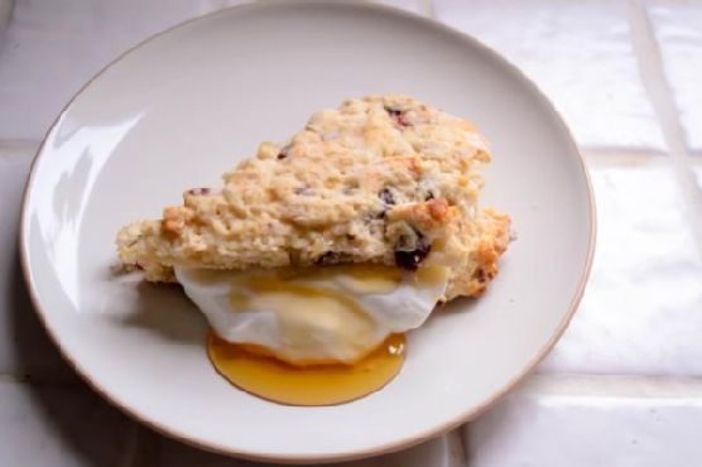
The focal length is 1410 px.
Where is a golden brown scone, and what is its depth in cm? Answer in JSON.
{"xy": [341, 202], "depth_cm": 41.4}
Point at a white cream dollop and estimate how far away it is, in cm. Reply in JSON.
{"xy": [315, 308], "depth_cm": 41.5}
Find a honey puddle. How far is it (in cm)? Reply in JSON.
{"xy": [306, 376], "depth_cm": 41.8}
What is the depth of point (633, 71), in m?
0.556
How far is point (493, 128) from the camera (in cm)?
48.3
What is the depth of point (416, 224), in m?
0.411
